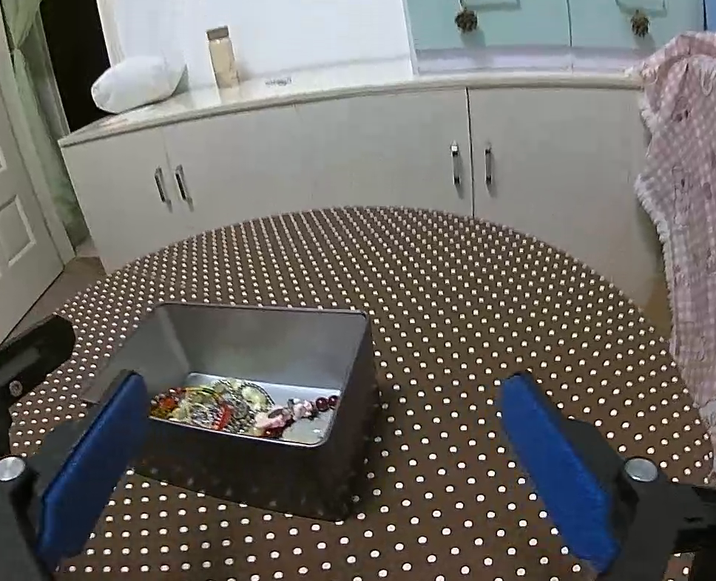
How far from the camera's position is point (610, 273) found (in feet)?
3.360

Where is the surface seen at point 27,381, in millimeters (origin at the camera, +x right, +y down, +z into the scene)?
(-104, 32, 117)

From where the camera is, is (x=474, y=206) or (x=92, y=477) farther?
(x=474, y=206)

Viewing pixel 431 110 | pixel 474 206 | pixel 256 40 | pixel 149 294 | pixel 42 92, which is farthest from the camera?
pixel 42 92

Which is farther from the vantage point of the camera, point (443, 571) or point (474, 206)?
point (474, 206)

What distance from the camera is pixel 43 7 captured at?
1.645 meters

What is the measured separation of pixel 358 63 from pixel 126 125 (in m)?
0.699

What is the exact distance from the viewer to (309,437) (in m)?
0.256

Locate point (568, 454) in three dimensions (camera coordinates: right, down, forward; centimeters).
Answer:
(4.3, 3.4, 8.3)

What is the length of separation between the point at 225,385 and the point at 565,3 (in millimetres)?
1009

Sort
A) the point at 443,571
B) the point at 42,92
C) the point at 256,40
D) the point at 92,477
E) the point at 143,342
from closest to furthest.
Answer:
the point at 92,477
the point at 443,571
the point at 143,342
the point at 256,40
the point at 42,92

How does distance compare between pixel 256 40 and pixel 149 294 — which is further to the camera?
pixel 256 40

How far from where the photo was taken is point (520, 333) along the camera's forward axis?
0.312 m

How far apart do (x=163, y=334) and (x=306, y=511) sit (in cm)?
15.2

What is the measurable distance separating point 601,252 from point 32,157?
2442 mm

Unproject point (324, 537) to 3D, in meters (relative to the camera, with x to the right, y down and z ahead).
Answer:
(-0.015, 0.126, 0.208)

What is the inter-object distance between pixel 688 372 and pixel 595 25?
776mm

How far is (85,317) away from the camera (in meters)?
0.400

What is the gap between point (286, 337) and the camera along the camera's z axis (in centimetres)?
27.3

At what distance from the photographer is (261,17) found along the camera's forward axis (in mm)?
1253

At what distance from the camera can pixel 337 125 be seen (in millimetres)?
958

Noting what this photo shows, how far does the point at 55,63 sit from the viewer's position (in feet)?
6.121

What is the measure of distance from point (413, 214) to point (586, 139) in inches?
24.39
